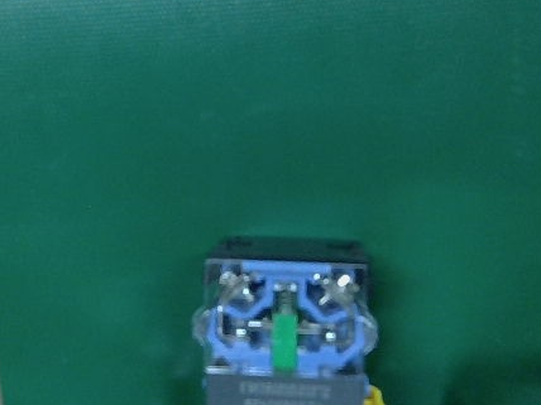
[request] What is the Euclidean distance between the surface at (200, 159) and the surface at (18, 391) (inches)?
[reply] 3.0 in
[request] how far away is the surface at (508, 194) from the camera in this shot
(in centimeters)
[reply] 13.2 cm
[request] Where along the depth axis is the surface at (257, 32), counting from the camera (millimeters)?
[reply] 131 mm
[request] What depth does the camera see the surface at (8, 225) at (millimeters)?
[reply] 141 mm
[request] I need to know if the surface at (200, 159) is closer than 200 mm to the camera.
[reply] yes
